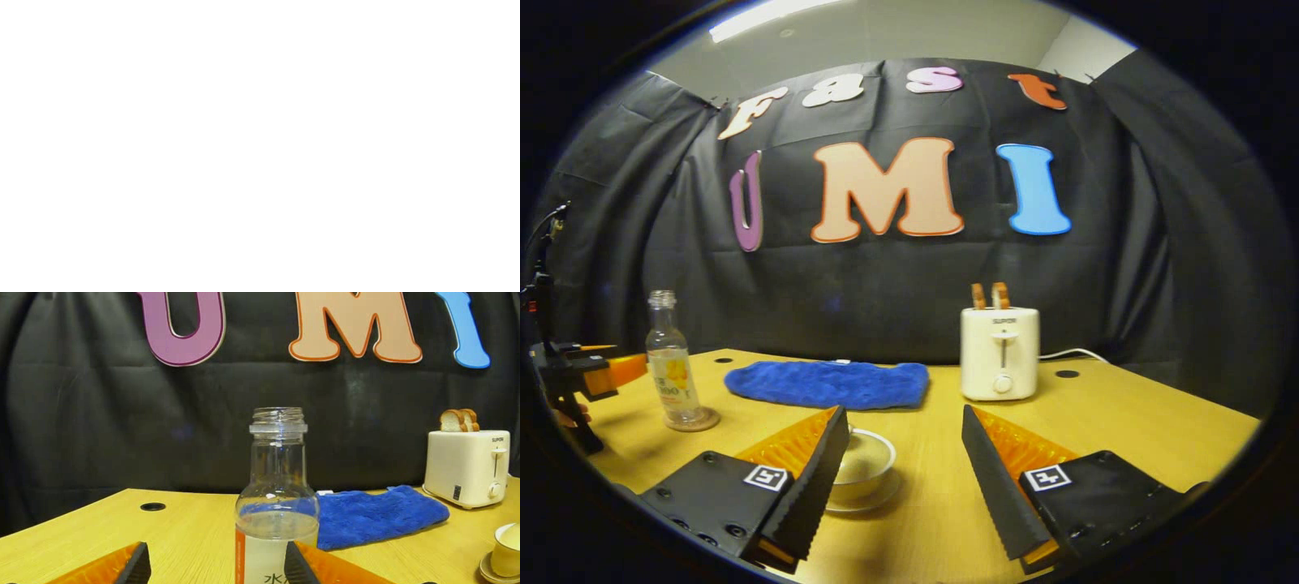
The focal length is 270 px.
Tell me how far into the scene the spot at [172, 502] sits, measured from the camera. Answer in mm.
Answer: 524
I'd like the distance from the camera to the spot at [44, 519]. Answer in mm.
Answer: 531
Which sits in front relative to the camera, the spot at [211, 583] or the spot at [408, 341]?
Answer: spot at [211, 583]
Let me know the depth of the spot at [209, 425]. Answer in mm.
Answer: 568
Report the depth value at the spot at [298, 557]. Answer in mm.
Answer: 130
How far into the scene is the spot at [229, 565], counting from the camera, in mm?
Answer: 286
